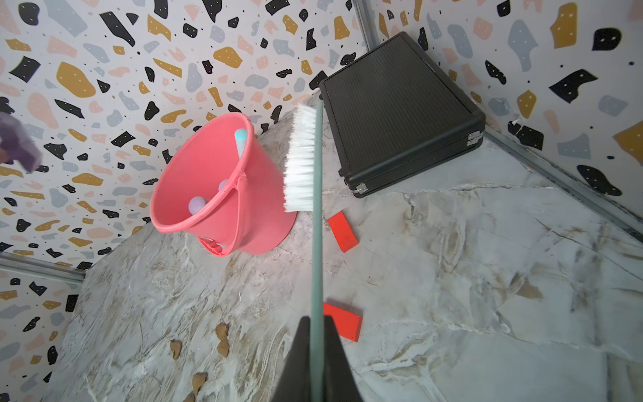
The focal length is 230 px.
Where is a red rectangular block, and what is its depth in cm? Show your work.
Pixel: (347, 240)
Endpoints: (333, 216), (351, 248)
Apparent size = sqrt((351 - 333)^2 + (248 - 216)^2) = 37 px
Physical size: about 6.1 cm
Depth = focal length * physical size / apparent size = 230 * 6.1 / 37 = 37.9 cm
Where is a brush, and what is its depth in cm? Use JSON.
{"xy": [302, 175], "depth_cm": 11.9}
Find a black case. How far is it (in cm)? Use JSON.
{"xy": [407, 122], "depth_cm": 35.3}
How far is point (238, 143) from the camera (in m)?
0.354
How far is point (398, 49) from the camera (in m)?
0.448
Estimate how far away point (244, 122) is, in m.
0.342
